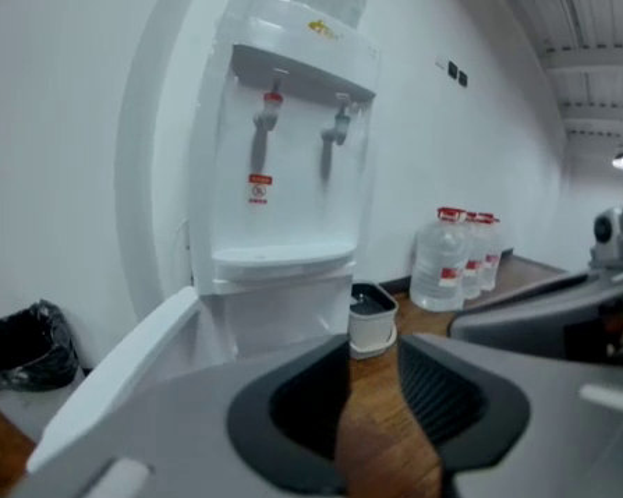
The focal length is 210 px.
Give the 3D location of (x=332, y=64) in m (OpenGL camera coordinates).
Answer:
(0.017, 0.274, -0.249)

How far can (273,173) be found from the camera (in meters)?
0.31

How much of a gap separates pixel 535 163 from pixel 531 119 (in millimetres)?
553

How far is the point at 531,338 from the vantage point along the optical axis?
56 mm

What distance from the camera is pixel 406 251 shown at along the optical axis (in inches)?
39.09

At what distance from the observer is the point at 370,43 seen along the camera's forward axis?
0.25 meters

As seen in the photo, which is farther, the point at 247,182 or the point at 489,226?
the point at 489,226

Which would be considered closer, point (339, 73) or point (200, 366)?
point (339, 73)

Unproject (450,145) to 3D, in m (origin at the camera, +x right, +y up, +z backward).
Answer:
(0.771, 0.593, -0.933)

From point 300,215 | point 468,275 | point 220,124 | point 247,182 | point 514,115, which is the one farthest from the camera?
point 514,115

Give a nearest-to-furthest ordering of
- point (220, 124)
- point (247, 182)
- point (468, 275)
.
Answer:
point (220, 124) < point (247, 182) < point (468, 275)

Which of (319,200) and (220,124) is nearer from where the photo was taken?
(220,124)

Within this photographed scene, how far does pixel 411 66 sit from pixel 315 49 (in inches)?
35.59

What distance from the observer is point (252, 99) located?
0.846ft

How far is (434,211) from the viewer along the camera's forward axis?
39.45 inches

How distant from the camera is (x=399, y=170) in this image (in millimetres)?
855

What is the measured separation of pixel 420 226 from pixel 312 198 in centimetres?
85.3

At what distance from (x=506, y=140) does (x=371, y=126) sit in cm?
185.5

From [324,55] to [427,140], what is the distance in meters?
0.89

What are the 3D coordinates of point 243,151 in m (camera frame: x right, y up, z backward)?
(-0.100, 0.134, -0.280)

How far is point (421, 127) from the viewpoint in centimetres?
83.8

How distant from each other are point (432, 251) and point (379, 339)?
20.23 inches

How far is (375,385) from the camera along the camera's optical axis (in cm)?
52.8
